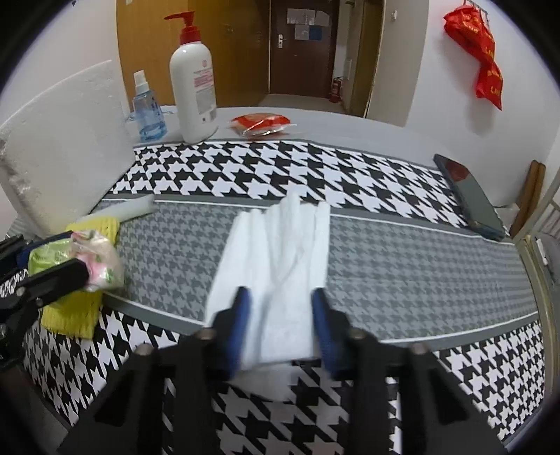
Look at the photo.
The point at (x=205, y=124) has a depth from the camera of 25.2 cm.
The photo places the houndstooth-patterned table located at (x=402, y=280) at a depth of 13.7 cm.
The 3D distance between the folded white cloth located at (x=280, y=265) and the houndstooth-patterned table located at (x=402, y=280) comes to 9.0 cm.
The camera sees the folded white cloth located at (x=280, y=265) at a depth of 13.2 cm.
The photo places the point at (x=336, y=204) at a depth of 18.4 cm.
